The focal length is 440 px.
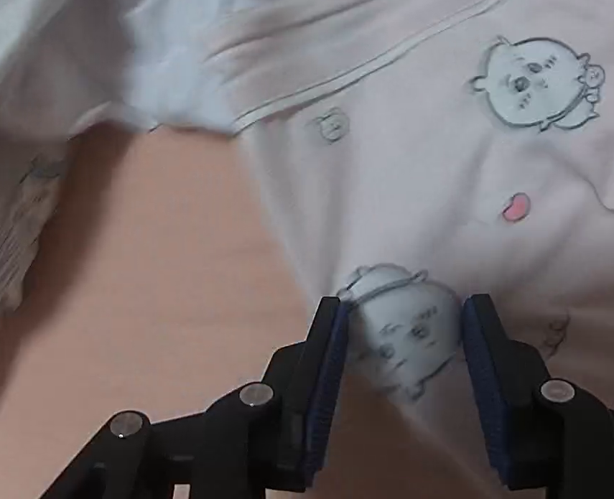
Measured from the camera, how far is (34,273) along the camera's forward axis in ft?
0.58

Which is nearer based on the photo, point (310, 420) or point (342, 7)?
point (310, 420)

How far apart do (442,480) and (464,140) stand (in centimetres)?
10.1

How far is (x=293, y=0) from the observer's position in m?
0.14

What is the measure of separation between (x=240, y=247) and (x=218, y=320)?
0.081 ft

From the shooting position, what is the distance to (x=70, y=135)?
0.517ft

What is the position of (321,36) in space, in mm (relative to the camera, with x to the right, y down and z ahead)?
(3, -73, 141)

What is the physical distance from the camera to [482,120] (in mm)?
121

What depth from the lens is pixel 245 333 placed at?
0.449ft

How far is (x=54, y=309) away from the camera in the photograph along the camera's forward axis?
0.17 meters

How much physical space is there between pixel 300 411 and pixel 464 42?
122 mm

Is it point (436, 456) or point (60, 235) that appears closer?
point (436, 456)

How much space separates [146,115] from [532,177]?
14.1cm

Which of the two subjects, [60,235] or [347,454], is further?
[60,235]

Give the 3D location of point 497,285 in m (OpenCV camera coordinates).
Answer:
(0.051, 0.011, 0.112)

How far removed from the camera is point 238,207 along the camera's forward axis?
144 mm

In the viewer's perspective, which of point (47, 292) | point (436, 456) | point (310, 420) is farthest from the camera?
point (47, 292)

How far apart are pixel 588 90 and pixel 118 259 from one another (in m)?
0.18

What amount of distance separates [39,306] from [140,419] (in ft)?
0.42

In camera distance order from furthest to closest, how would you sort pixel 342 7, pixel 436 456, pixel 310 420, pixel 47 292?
pixel 47 292 > pixel 342 7 > pixel 436 456 > pixel 310 420

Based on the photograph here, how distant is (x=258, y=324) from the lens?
0.445 ft

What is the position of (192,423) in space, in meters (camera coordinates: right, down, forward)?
(-0.025, 0.036, 0.085)

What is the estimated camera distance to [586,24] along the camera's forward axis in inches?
4.44
